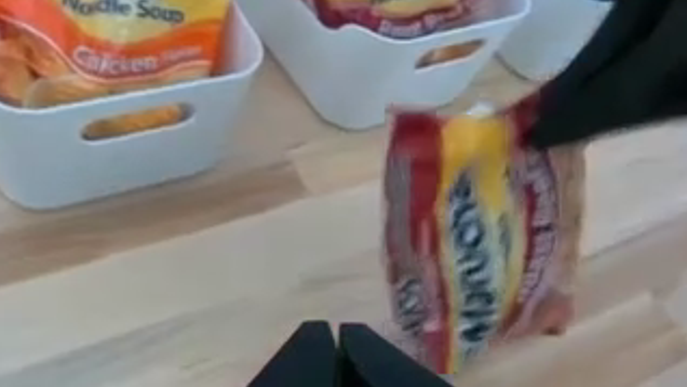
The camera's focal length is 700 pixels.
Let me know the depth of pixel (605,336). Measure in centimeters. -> 43.0
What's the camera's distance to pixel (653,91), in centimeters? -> 25.8
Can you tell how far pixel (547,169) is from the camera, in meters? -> 0.285
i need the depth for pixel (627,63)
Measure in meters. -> 0.258
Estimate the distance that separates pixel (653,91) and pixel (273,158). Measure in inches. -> 8.8
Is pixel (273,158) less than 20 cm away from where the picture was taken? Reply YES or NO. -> NO
